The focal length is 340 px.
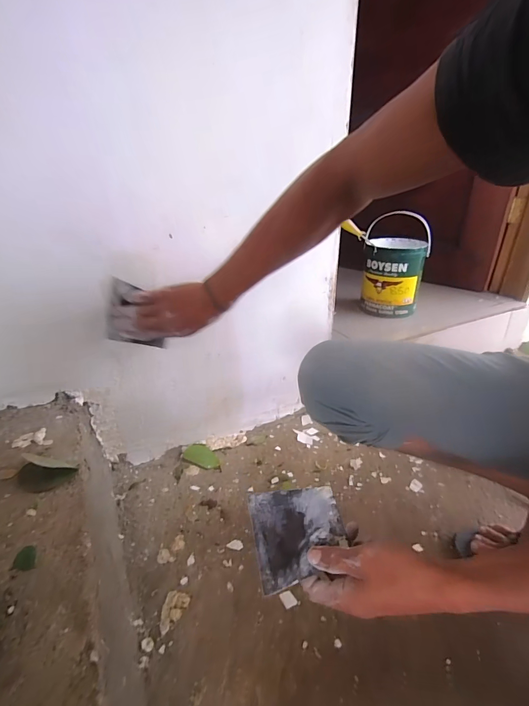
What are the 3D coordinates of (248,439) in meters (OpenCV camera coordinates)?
(-0.035, 0.191, 0.748)

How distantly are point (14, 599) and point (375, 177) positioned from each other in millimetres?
505

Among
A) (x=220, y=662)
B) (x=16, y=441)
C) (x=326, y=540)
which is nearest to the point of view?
(x=326, y=540)

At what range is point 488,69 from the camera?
203 mm

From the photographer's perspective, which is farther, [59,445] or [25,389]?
[25,389]

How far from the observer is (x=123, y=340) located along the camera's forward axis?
0.546 metres

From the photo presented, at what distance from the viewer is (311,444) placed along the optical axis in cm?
73.5

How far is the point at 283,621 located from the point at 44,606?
0.288 metres

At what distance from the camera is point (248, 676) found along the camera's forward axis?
1.271ft

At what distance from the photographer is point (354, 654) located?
0.413m

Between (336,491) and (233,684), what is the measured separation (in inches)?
12.68

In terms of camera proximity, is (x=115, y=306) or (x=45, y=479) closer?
(x=45, y=479)

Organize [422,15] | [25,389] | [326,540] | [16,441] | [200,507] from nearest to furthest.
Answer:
1. [326,540]
2. [16,441]
3. [25,389]
4. [200,507]
5. [422,15]

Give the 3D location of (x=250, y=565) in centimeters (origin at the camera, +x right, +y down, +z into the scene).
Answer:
(-2.1, 31.3, 50.2)

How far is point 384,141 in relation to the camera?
297mm

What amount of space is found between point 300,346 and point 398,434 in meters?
0.367

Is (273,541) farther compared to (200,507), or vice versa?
(200,507)

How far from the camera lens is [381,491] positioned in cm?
63.3

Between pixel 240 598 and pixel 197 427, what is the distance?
0.322 m

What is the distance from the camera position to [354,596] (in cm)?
30.1

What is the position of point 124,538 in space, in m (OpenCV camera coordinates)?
(-0.215, 0.285, 0.523)

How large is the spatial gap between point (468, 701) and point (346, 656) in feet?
0.443

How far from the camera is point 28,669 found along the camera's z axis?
262 millimetres
